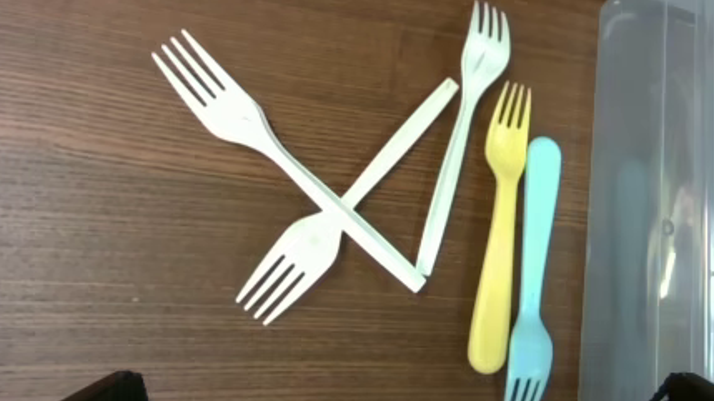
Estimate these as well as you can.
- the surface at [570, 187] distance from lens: 31.0 centimeters
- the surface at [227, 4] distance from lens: 29.0 centimeters
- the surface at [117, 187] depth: 26.2 centimeters
